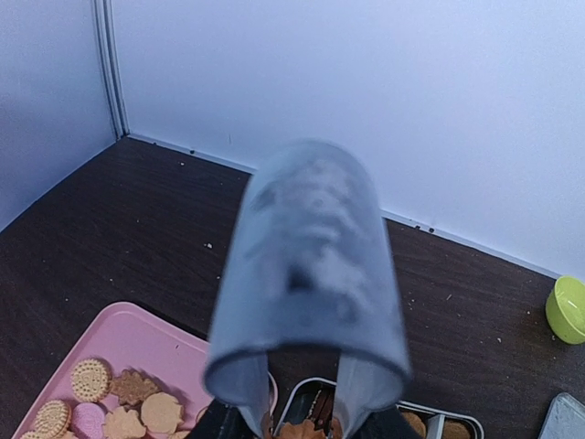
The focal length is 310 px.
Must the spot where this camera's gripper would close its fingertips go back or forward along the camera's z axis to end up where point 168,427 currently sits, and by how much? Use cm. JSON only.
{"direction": "forward", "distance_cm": 12.6}

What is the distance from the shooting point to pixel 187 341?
299mm

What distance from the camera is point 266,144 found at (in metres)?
0.527

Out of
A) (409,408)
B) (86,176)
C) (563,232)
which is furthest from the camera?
(86,176)

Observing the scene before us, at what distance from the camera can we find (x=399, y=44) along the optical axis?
34.9 centimetres

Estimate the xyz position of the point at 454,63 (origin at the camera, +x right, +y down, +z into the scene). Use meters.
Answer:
(0.205, -0.200, 0.334)

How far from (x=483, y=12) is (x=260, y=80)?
0.344m

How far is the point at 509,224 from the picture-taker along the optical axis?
430 millimetres

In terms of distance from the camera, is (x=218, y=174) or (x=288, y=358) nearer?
(x=288, y=358)

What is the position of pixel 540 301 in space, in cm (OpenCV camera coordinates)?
(38.9, 13.4, 37.7)

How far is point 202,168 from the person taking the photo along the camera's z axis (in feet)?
1.774

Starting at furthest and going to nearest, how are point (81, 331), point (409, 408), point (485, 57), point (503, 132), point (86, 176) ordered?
point (86, 176)
point (503, 132)
point (485, 57)
point (81, 331)
point (409, 408)

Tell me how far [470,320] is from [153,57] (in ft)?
2.255

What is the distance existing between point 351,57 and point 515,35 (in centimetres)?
22.7

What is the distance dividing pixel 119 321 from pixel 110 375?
68 millimetres

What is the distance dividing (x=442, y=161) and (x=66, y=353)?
1.831 feet

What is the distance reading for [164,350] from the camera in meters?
0.287

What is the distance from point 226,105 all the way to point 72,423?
0.512 m

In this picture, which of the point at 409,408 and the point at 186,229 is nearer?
the point at 409,408

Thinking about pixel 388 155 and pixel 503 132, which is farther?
pixel 388 155

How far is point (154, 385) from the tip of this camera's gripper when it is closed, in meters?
0.235

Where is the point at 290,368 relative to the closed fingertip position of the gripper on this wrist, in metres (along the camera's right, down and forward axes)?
(-0.009, 0.101, 0.203)

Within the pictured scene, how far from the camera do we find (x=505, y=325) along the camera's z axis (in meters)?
0.345

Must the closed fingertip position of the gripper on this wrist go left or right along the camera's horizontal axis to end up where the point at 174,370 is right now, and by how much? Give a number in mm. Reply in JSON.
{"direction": "left", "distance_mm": 127}

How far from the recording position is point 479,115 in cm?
36.0

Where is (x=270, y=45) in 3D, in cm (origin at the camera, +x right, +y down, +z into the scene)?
(-4.0, -25.7, 41.4)

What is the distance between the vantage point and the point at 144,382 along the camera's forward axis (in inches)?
9.78
